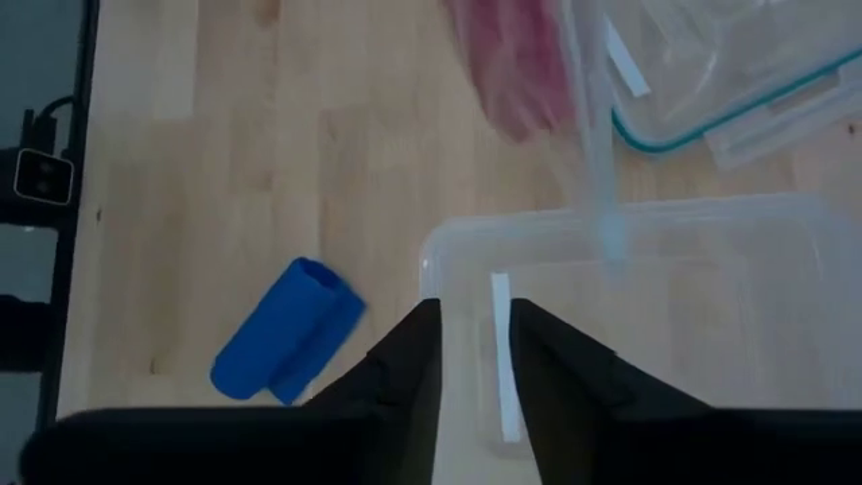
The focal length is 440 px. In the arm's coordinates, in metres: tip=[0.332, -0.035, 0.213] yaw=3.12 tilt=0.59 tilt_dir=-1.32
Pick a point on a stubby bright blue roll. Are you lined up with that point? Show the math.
Stubby bright blue roll: pixel (286, 342)
Going straight down, the gripper lands at: (502, 330)
Gap right in the image ≈ -0.157 m
Gap up in the image ≈ -0.009 m
Image right, in the arm's axes = (cos(yaw), sin(yaw)) = (cos(3.12), sin(3.12)) = (-1.000, 0.022)
Image up, in the arm's axes = (-sin(yaw), cos(yaw)) = (-0.022, -1.000)
Move = gap right × image right + gap up × image up = -0.157 × (-1.000, 0.022) + (-0.009) × (-0.022, -1.000) = (0.157, 0.006) m
Target = tip + move = (0.332, -0.035) + (0.157, 0.006) = (0.489, -0.029) m
Distance to move = √(0.157² + 0.006²) = 0.157 m
Lined up (within 0.02 m)? 0.157 ≥ 0.02, so no
